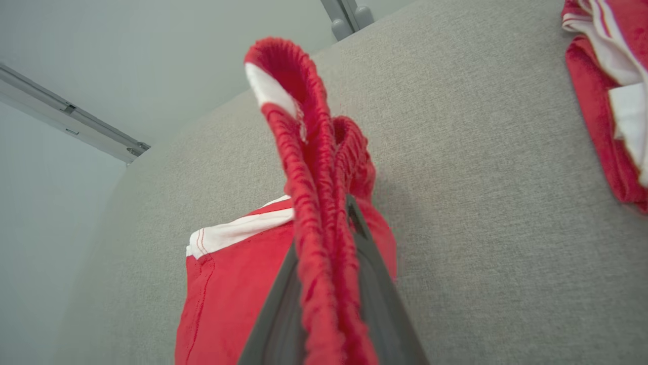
1. I want the one farther from the camera, the spot at pixel (519,262) or the spot at pixel (483,41).
a) the spot at pixel (519,262)
b) the spot at pixel (483,41)
b
2. What's the range from the camera to the spot at pixel (507,161)?
a) 103 mm
b) 287 mm
c) 172 mm
c
3. between the spot at pixel (506,16) and the spot at pixel (96,108) which is further from camera
a) the spot at pixel (506,16)
b) the spot at pixel (96,108)
b
4. What's the camera depth reading for the spot at pixel (559,290)?
a) 96 mm
b) 134 mm
c) 68 mm
b
5. Find the depth of the spot at pixel (167,89).
a) 858 mm
b) 1713 mm
a
6. What is the true 3D distance from the spot at pixel (483,41) to the spot at pixel (519,262)?
a) 396 mm
b) 101 mm
c) 200 mm
d) 786 mm
c
